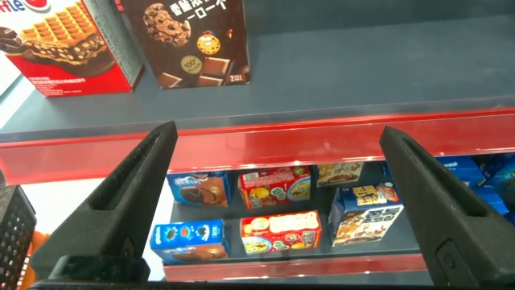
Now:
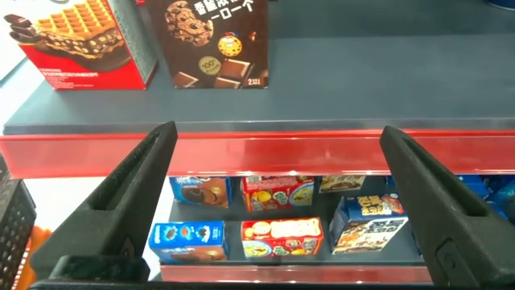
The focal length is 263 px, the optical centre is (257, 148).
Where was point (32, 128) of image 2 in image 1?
[24, 135]
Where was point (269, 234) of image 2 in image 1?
[267, 229]
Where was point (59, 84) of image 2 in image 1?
[49, 92]
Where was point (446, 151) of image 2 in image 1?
[427, 134]
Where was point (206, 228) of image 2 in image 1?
[205, 227]
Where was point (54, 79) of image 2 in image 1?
[43, 87]
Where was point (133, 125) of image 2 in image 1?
[120, 126]
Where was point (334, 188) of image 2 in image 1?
[331, 181]
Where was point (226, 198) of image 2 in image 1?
[225, 197]
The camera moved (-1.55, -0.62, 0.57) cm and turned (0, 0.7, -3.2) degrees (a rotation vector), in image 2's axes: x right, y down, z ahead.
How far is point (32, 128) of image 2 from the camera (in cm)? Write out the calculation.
Match in image 1: (24, 135)
Lens distortion: small
Without the rotation = (24, 135) rotated by (0, -0.7, 3.2) degrees = (19, 122)
Parallax in x = 19 - 32 = -13 px
Pixels from centre = 19 - 257 = -238 px
Depth = (focal length * move right - pixels from centre * move ahead) / parallax = (263 * (-1.55) - (-238) * 0.57) / (-13) = (-407.65 - (-135.66)) / (-13) = -271.99 / (-13) = 20.9 cm
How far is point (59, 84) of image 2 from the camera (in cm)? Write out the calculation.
Match in image 1: (49, 92)
Lens distortion: small
Without the rotation = (49, 92) rotated by (0, -0.7, 3.2) degrees = (47, 80)
Parallax in x = 47 - 59 = -12 px
Pixels from centre = 47 - 257 = -210 px
Depth = (focal length * move right - pixels from centre * move ahead) / parallax = (263 * (-1.55) - (-210) * 0.57) / (-12) = (-407.65 - (-119.7)) / (-12) = -287.95 / (-12) = 24.0 cm
